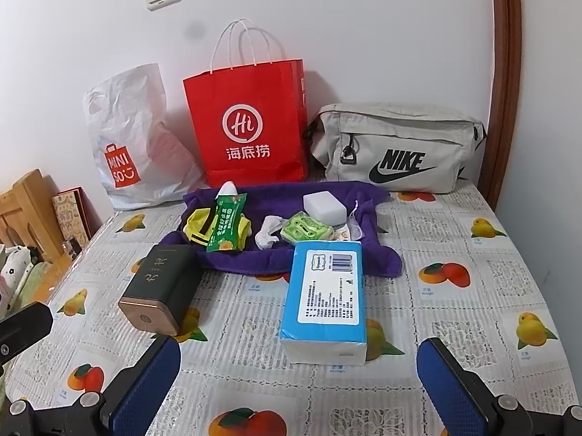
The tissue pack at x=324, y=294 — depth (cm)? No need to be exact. 33 cm
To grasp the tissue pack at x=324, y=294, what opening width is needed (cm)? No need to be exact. 9 cm
